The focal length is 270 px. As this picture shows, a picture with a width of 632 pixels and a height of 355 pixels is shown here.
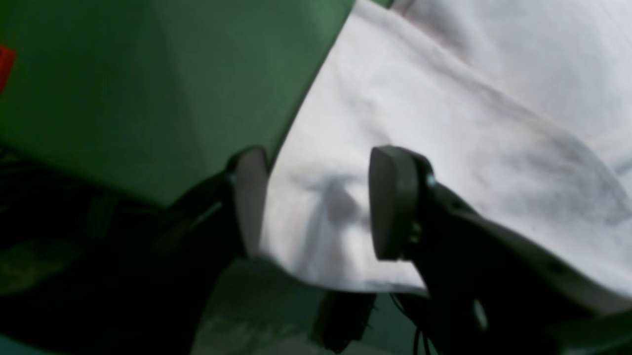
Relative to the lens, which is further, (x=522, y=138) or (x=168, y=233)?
(x=522, y=138)

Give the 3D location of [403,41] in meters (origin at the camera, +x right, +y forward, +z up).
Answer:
(0.046, 0.149, 0.078)

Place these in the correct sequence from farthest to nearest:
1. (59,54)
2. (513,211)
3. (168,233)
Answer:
(513,211)
(59,54)
(168,233)

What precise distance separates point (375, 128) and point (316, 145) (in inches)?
1.36

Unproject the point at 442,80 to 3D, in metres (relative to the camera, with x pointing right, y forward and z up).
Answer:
(0.070, 0.153, 0.057)

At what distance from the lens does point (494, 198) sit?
0.163 m

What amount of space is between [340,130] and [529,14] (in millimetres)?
133

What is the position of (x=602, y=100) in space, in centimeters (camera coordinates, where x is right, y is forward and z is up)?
(18.0, 16.9, 5.1)

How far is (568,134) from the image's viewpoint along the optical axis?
0.531 feet

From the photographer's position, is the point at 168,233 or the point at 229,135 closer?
the point at 168,233

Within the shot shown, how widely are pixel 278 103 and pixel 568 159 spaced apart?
0.585 feet

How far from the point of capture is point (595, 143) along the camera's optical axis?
0.171 meters

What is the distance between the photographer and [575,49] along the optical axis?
16.3 cm

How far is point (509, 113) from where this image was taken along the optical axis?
6.29 inches

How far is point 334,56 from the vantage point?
146 millimetres

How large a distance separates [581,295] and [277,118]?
132 millimetres

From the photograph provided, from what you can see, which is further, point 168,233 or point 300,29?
point 300,29

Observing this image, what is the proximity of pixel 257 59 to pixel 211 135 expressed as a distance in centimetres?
4.7

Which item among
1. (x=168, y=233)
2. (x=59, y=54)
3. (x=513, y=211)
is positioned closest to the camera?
(x=168, y=233)

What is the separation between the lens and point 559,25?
0.160 meters

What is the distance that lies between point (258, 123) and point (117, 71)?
0.241 feet

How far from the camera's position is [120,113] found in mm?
135

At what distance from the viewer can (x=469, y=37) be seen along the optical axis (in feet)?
0.503
